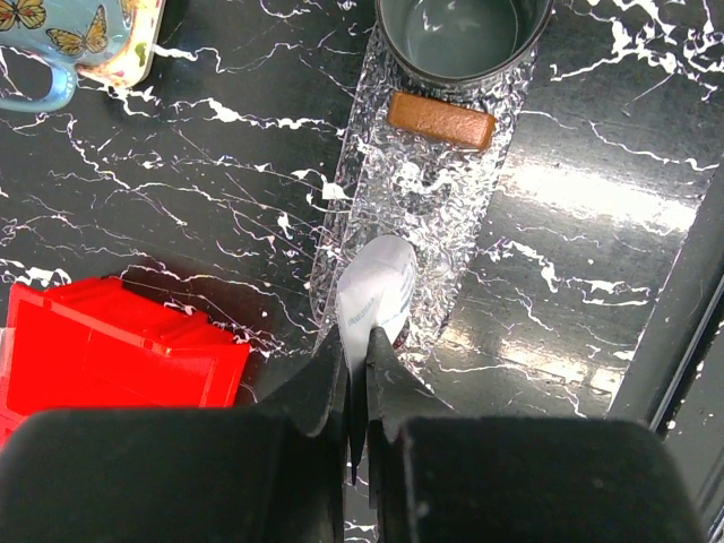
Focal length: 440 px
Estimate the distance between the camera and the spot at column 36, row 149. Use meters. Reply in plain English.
From the lens, the spot at column 36, row 149 is about 0.397 meters away.
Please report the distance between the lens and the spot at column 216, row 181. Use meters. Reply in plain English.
The z-distance from the camera to the spot at column 216, row 181 is 0.367 meters.
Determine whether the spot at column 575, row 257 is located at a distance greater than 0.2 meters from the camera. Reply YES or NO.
YES
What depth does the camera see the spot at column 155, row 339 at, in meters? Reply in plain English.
From the look of it, the spot at column 155, row 339 is 0.324 meters from the camera.
